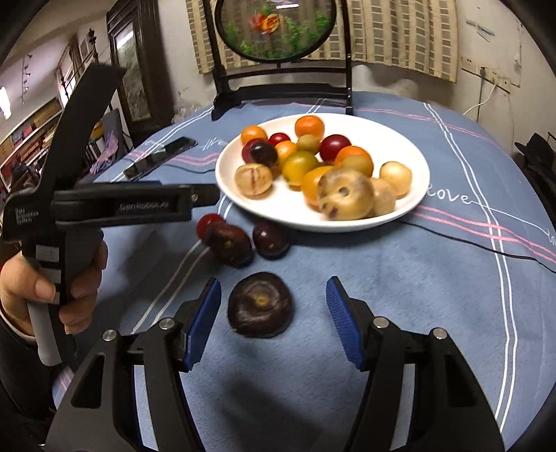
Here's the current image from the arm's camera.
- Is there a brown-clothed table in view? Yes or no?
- no
- For this image, determine the depth of the flat dark fruit at (260, 304). Answer in meters. A rough figure will do. Use a full sentence. (Use "missing" if it's out of view.)
- The camera depth at the flat dark fruit at (260, 304) is 0.13 metres.
- how far between the surface at (193, 277) and the surface at (151, 98)
Answer in meters. A rough figure will do. Use a full sentence.
- The segment joining the surface at (193, 277) and the surface at (151, 98) has a length of 1.59 metres.
